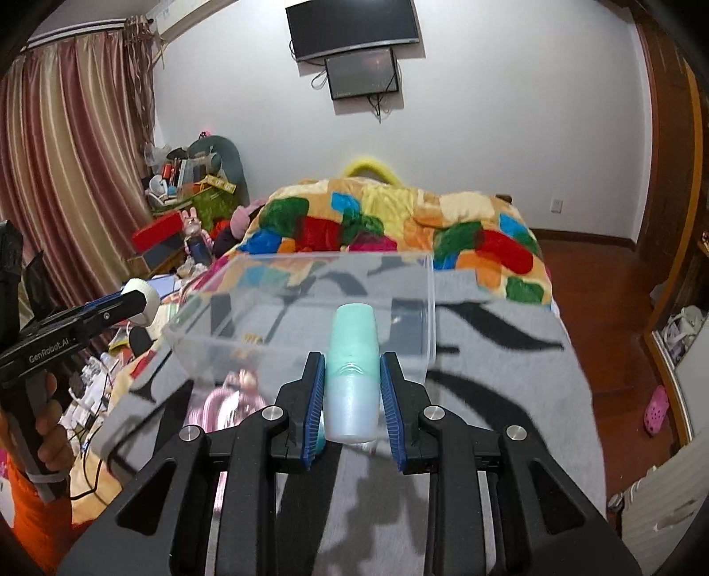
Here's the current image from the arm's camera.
In this image, the depth of the roll seen at (x=151, y=307) is roughly seven inches.
Along the camera's viewing axis, the mint green bottle seen at (x=352, y=354) is five inches out.
The depth at the box seen at (x=430, y=283) is ten inches.
Depth comparison of point (x=204, y=356) and point (x=295, y=118): the farther is point (x=295, y=118).
From the lens, point (x=386, y=141) is about fifty-eight inches away.
For point (x=309, y=118) versus point (x=536, y=432), the deeper object is point (x=309, y=118).
In camera coordinates, point (x=351, y=145) has a depth of sixty inches.
